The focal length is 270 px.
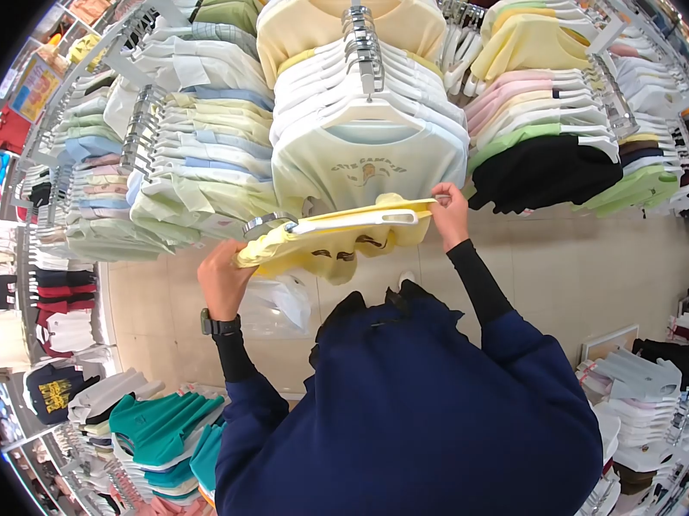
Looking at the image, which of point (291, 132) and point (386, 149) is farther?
point (386, 149)

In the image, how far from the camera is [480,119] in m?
0.563

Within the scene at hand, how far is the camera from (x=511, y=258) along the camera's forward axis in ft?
4.695

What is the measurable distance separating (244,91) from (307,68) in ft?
0.622

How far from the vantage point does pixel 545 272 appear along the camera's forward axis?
4.506ft

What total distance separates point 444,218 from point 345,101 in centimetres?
26.0

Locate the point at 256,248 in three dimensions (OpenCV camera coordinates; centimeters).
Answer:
(-12.5, -1.3, 36.2)

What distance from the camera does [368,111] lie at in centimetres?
39.2

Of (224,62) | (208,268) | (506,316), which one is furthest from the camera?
(224,62)

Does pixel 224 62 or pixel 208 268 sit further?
pixel 224 62

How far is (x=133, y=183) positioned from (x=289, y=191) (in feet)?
1.473

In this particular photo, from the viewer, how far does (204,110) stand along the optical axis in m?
0.494

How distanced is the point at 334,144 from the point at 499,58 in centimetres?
43.8

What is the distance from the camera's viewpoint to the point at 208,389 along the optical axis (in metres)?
1.223

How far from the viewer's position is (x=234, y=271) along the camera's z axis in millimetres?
370

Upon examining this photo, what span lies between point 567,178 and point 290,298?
2.507 ft

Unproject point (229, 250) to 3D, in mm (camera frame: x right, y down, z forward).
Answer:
(-172, -13, 369)

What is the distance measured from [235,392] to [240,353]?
7.6 cm

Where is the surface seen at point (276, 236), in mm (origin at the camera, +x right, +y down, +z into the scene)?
(-86, -27, 327)

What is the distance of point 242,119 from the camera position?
1.740ft

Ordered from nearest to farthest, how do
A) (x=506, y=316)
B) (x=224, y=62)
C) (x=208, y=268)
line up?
1. (x=208, y=268)
2. (x=506, y=316)
3. (x=224, y=62)

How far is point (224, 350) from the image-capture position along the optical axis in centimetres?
38.7
